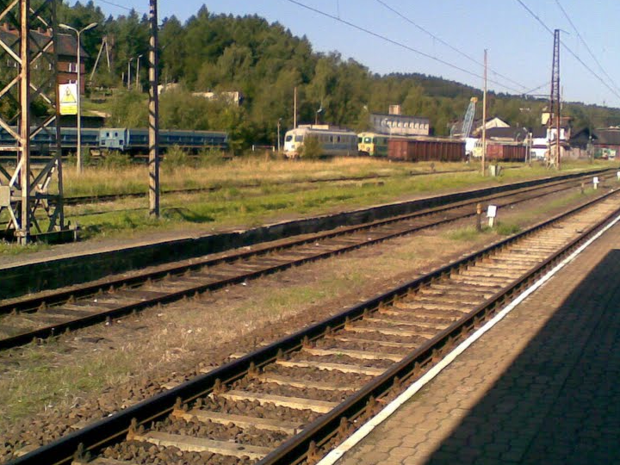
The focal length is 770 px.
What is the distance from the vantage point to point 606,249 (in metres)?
18.5

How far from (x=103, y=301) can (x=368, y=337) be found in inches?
174

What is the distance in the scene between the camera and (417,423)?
6455mm

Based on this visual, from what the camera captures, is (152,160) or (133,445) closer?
(133,445)

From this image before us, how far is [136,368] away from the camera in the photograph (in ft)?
27.2

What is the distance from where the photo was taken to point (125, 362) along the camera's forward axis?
27.9 feet

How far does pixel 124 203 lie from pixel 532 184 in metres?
30.7

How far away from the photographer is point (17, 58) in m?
14.5

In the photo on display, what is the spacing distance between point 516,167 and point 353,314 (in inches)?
2663

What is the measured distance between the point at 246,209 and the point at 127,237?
7.66m

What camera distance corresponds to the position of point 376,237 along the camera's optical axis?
808 inches

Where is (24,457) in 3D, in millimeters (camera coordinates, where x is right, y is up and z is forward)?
(-1934, -1525, 5426)

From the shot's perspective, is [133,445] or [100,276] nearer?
[133,445]

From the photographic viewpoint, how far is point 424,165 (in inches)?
2817

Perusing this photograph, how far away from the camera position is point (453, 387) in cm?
743

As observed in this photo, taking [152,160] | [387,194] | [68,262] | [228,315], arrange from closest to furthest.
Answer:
[228,315]
[68,262]
[152,160]
[387,194]

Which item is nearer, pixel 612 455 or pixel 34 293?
pixel 612 455

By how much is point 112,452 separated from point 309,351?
328 cm

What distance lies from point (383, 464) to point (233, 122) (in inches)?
2300

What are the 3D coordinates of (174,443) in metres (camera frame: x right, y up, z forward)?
(-1.05, -1.63, 6.13)

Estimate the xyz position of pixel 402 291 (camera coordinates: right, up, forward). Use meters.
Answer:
(1.46, -0.93, 12.17)

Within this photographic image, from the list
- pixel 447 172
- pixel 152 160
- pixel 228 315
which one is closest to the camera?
pixel 228 315

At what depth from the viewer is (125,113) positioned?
6157cm
